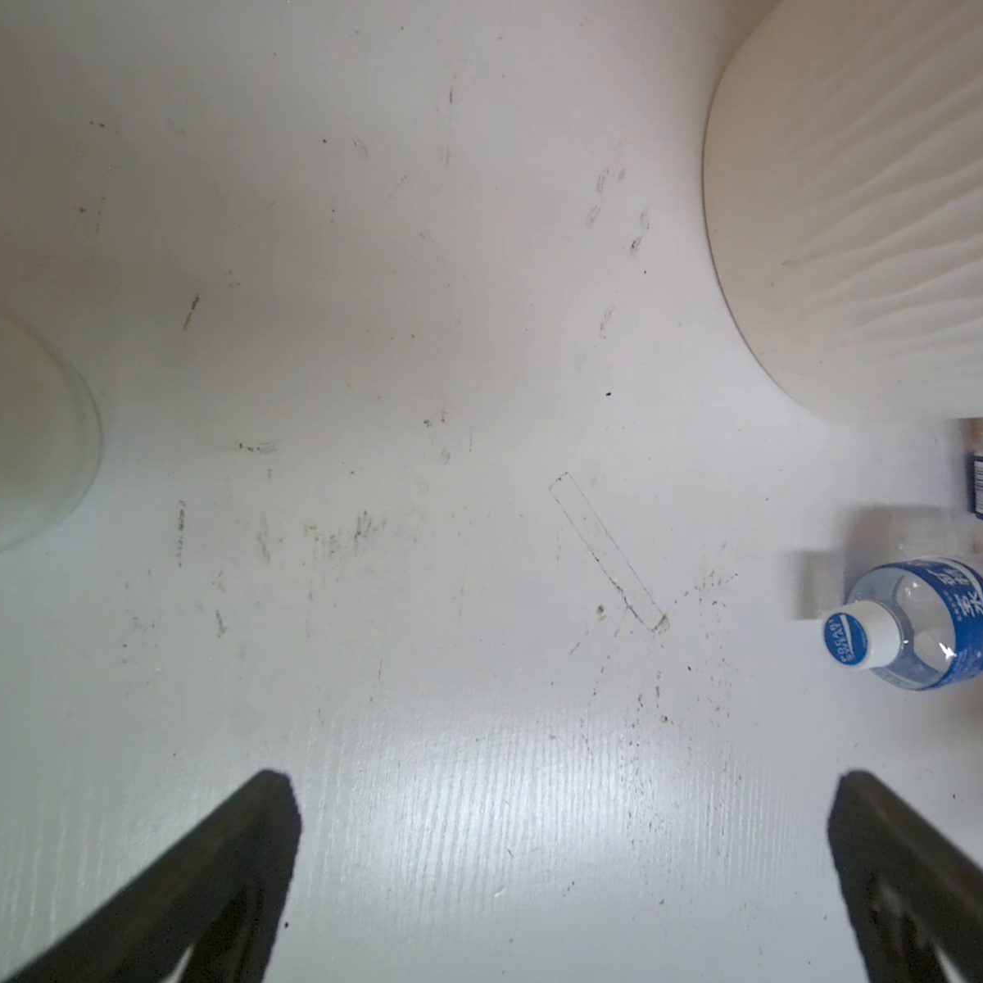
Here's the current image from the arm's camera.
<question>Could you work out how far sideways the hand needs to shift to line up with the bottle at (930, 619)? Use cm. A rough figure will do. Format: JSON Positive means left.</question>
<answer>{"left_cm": -19}</answer>
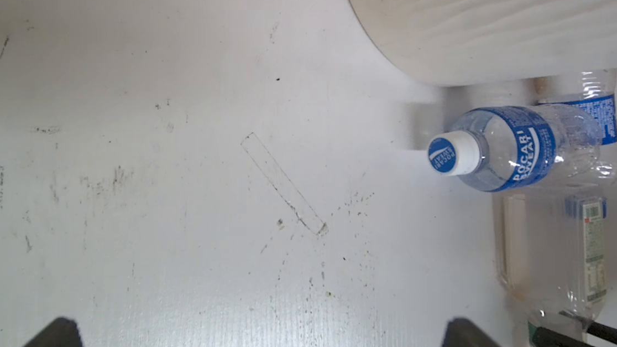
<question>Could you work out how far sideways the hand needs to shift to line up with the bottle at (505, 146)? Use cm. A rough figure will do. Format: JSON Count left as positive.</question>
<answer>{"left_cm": -18}</answer>
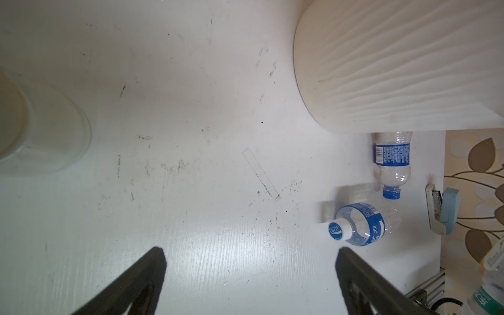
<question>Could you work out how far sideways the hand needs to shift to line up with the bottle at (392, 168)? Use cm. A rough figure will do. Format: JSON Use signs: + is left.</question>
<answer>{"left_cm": -28}</answer>
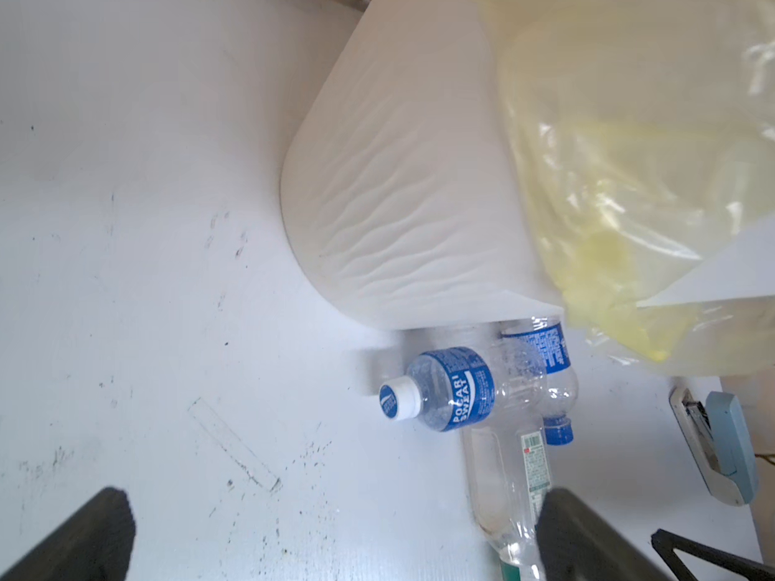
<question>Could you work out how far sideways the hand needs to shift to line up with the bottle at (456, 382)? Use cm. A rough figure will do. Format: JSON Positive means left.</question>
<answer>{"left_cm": -9}</answer>
